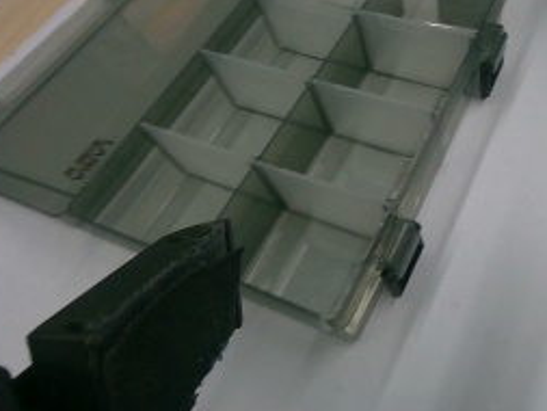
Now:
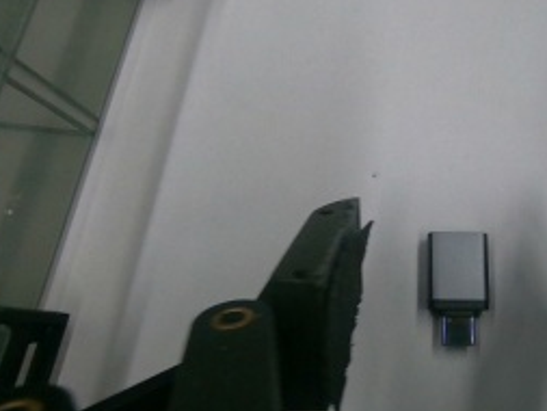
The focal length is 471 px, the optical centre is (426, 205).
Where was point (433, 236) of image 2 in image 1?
out of view
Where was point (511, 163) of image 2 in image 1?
out of view
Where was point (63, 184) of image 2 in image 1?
[425, 186]
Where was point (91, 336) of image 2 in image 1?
[424, 262]
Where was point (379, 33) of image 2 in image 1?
out of view
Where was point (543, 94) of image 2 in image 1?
out of view
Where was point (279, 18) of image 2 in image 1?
[537, 126]
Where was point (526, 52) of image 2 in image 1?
out of view
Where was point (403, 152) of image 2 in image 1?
out of view
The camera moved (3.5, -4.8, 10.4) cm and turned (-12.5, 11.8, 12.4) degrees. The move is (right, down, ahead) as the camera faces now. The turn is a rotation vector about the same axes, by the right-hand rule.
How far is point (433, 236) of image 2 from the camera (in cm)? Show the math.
Match in image 1: out of view, so can't triangulate
Depth ~ 11.3 cm
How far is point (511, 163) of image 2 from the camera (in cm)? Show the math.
Match in image 1: out of view, so can't triangulate
Depth ~ 12.7 cm
